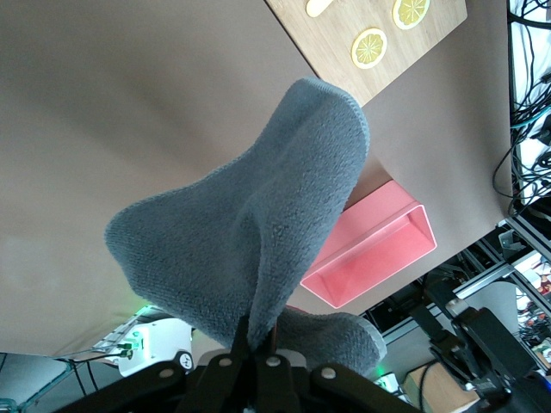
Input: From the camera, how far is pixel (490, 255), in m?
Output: 1.75
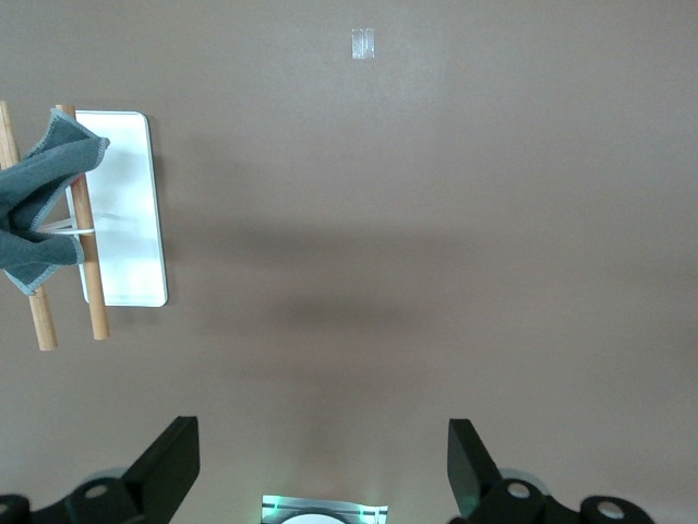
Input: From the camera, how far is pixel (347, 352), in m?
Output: 0.57
